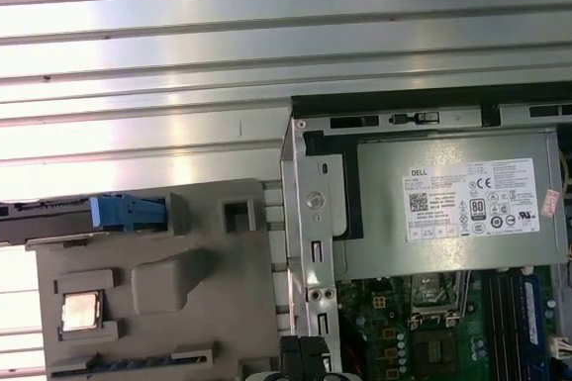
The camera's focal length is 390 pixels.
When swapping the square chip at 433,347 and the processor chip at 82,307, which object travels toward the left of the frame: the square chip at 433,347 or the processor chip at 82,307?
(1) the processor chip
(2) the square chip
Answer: (2)
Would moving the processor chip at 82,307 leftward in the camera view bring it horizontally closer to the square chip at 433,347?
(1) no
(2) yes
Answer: (1)
